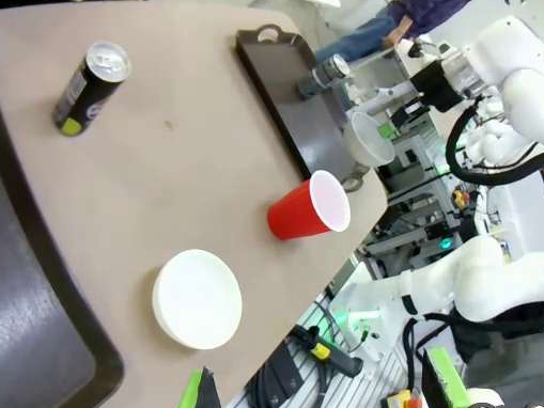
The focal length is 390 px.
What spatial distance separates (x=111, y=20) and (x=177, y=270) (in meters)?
0.393

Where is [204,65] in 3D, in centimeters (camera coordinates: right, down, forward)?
(-11.9, -24.0, 64.0)

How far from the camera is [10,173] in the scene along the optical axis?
33.2cm

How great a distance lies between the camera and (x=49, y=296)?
1.102 ft

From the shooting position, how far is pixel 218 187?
0.569m

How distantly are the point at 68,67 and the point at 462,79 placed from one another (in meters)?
0.606

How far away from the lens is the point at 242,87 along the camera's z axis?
698mm

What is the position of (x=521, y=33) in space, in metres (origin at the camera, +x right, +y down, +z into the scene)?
(0.393, -0.281, 0.490)

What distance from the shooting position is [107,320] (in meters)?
0.376

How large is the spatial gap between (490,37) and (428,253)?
7.172 ft

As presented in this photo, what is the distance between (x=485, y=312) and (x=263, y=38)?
747 millimetres

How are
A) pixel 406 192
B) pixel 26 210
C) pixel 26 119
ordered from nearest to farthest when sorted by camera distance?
pixel 26 210, pixel 26 119, pixel 406 192

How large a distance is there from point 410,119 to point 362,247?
2.052 metres

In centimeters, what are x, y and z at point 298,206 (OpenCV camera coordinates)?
(3.9, 0.4, 56.9)

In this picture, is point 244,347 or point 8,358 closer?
point 8,358

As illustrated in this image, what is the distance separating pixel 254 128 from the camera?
68.3 cm

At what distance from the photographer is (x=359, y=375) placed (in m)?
0.895

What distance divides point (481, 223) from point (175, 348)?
221.3 cm

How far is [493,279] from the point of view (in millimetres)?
655

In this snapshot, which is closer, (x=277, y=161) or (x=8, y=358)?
(x=8, y=358)

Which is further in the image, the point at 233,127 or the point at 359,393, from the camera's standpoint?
the point at 359,393

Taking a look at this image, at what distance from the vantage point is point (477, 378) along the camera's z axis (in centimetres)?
304.5

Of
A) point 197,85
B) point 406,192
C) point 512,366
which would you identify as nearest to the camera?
point 197,85
